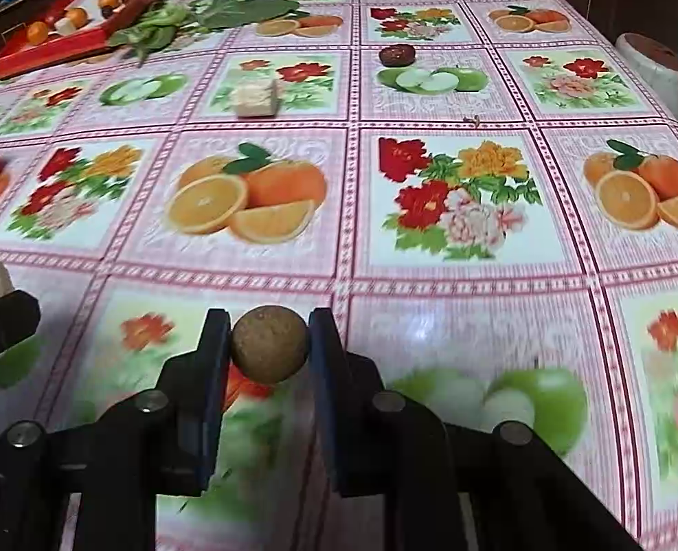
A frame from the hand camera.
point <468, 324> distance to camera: 17.5 centimeters.
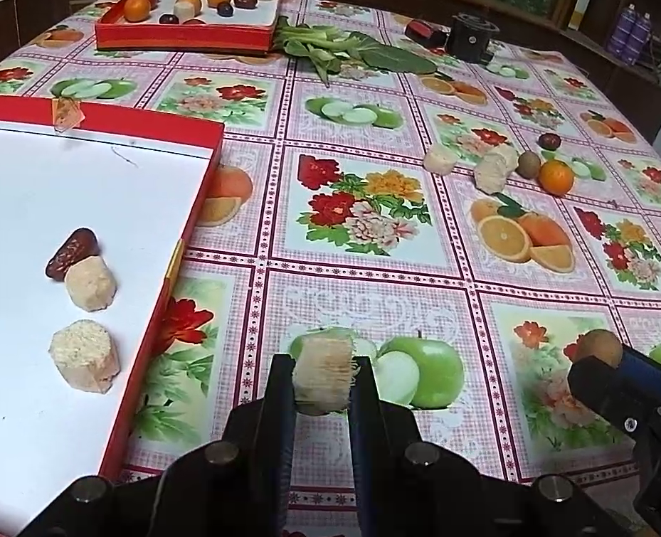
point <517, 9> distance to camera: 119.8 centimeters.
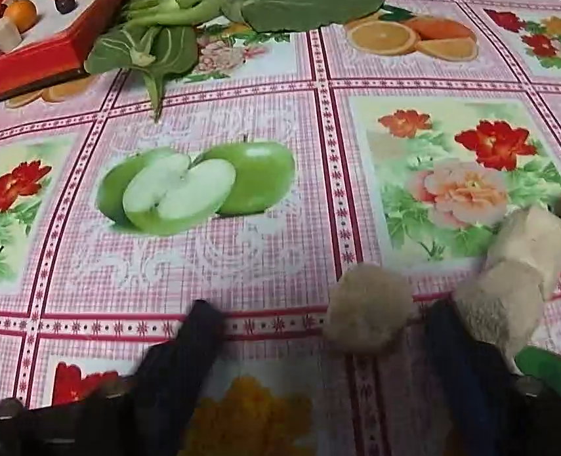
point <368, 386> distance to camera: 11.3 centimeters.
